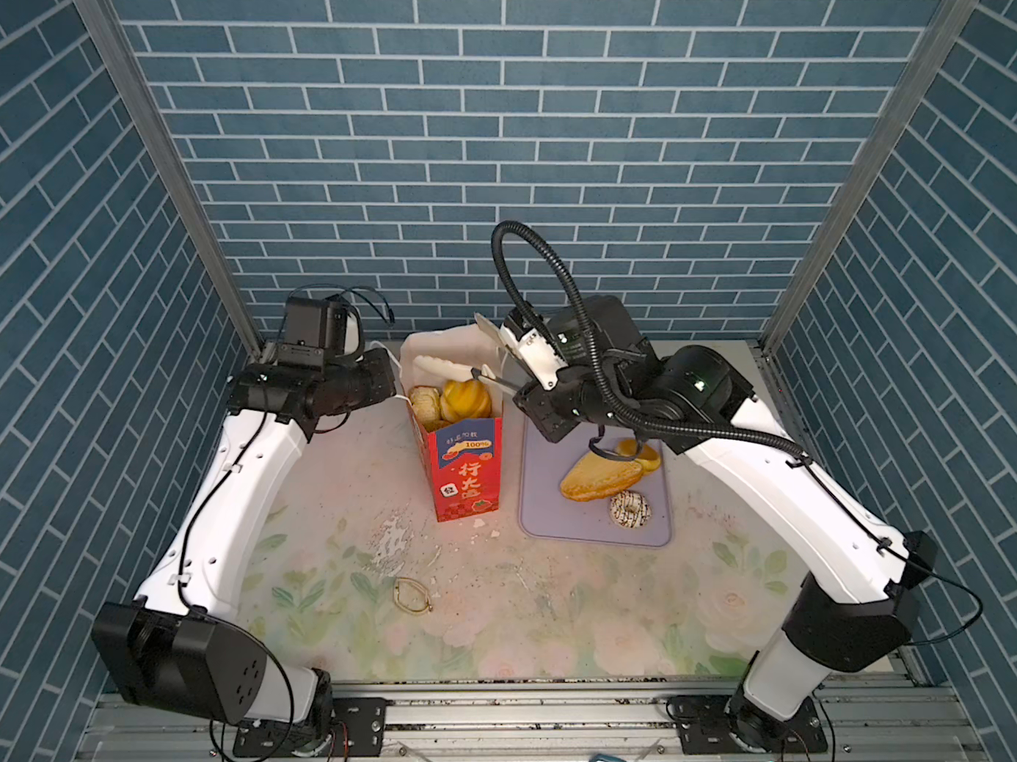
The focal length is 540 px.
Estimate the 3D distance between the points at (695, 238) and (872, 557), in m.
0.80
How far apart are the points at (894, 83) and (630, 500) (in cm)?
79.5
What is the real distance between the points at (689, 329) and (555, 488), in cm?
55.4
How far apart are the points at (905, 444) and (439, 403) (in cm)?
76.3
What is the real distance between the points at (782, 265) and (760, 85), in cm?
39.2
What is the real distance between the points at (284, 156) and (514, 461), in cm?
68.7
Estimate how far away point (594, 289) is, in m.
1.17
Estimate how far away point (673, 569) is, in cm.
90.9
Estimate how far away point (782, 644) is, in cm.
54.7
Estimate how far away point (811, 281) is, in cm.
113.3
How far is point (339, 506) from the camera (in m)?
0.98
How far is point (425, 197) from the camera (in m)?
1.01
